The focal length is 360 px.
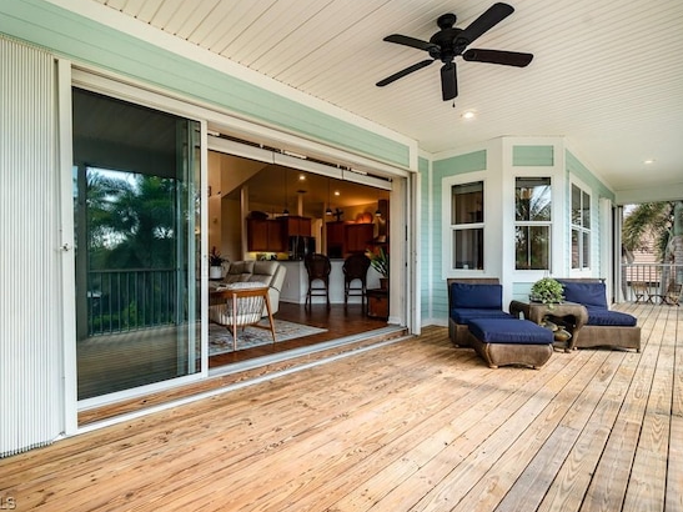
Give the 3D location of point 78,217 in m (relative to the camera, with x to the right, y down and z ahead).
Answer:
(-1.80, -0.26, 2.41)

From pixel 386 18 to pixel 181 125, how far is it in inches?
71.7

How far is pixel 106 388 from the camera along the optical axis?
2.57 meters

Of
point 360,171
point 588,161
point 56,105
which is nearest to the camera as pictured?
point 56,105

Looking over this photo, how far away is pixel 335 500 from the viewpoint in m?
1.73

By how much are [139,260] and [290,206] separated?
7502 millimetres

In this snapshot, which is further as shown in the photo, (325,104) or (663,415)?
(325,104)

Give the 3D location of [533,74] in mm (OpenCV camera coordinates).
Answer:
(1858, -1760, 3562)

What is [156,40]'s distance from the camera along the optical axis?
273 cm

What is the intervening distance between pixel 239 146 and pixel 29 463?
2.87 meters

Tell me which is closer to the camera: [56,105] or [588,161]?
[56,105]

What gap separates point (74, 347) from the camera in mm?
2312

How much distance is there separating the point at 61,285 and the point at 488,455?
2833mm

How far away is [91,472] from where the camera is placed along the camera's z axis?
6.24 feet

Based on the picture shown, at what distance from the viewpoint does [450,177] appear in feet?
19.8

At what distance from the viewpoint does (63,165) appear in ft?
7.50

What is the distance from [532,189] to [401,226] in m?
2.05

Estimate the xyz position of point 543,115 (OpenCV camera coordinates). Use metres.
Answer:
(2.54, -1.77, 4.64)

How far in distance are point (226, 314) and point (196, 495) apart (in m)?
2.44

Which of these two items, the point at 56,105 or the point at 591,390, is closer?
the point at 56,105

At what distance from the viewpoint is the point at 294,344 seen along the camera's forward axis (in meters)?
4.35

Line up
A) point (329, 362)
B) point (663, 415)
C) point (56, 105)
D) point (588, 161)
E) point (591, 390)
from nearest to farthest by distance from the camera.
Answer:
point (56, 105), point (663, 415), point (591, 390), point (329, 362), point (588, 161)

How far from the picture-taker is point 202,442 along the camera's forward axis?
88.1 inches
